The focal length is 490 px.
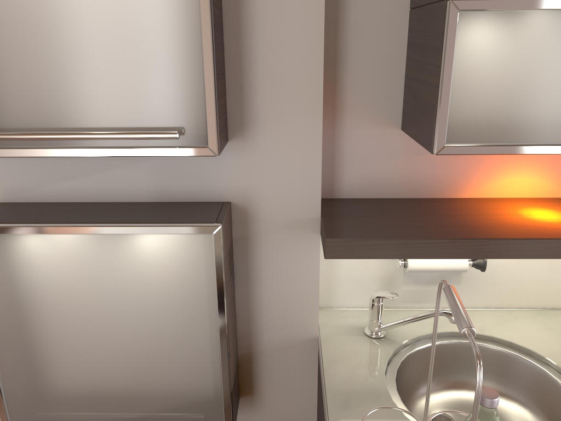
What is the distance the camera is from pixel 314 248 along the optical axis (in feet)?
4.11

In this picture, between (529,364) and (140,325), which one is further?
(529,364)

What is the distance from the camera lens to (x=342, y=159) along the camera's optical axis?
1.33 metres

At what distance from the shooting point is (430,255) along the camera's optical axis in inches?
42.9

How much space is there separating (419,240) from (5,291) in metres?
0.96

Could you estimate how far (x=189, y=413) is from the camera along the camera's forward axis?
124cm

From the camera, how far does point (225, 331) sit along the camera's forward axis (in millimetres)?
1147

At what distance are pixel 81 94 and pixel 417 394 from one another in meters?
1.11

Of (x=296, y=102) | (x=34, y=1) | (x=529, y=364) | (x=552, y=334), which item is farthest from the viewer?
(x=552, y=334)

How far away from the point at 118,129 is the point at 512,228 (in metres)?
0.91

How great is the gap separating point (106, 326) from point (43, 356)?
0.19m

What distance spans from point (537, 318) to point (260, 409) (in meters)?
0.85

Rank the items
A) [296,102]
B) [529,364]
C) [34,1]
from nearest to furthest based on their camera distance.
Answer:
[34,1] → [296,102] → [529,364]

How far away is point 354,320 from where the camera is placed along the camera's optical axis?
4.65 feet

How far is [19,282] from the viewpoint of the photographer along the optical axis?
1123 millimetres

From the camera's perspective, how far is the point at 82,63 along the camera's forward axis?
0.96 meters

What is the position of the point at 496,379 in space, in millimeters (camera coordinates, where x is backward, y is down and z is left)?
(-1321, 458, -586)

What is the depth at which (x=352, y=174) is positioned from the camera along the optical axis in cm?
134

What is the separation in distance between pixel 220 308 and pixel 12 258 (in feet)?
1.59

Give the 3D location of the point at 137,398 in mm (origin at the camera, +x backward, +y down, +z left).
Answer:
(-1223, 472, 361)

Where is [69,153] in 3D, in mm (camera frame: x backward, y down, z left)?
(-1014, -118, 440)

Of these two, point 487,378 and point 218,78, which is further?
point 487,378

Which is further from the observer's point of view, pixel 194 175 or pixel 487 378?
pixel 487 378
